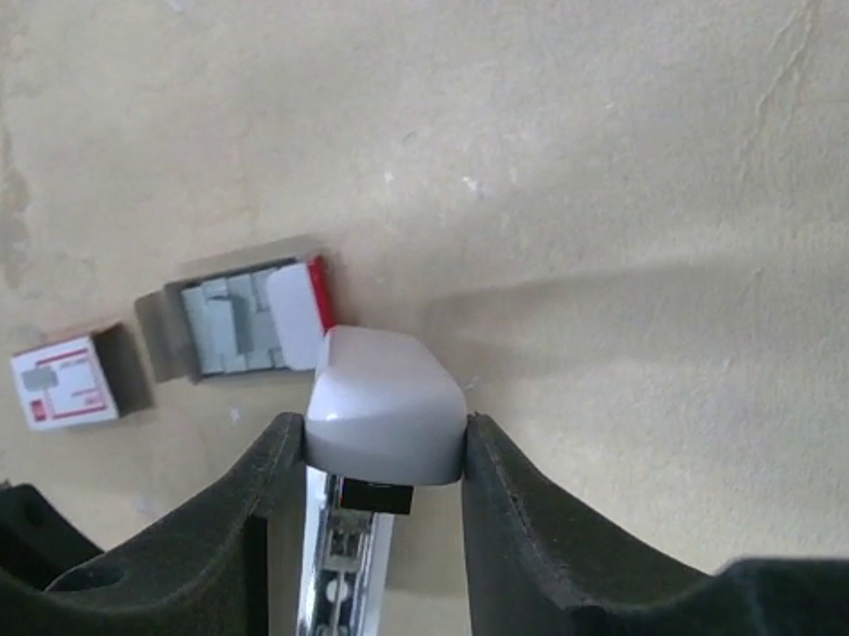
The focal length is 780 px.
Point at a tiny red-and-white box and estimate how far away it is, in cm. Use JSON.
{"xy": [65, 382], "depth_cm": 33.7}
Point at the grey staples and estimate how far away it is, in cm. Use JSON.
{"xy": [228, 323], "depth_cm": 28.0}
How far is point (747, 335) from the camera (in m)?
0.196
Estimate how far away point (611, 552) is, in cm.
8.1
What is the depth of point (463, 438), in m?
0.133
